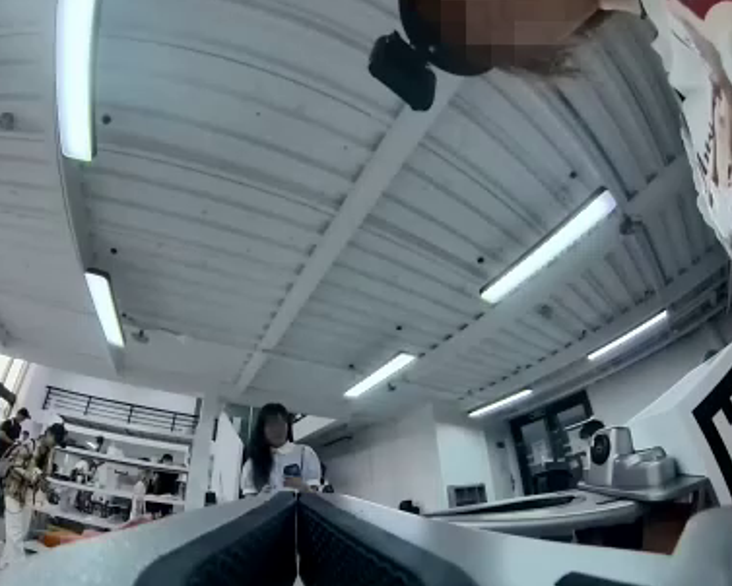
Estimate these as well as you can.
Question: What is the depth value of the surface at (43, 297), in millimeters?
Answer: Seen from the camera, the surface at (43, 297) lies at a depth of 2052 mm.

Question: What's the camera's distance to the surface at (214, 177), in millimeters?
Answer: In camera coordinates, the surface at (214, 177) has a depth of 1768 mm.

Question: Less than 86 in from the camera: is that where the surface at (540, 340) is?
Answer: no

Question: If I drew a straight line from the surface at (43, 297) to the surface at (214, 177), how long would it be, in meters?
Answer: From the surface at (43, 297) to the surface at (214, 177) it is 2.622 m.

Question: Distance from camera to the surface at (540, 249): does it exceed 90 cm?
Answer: yes

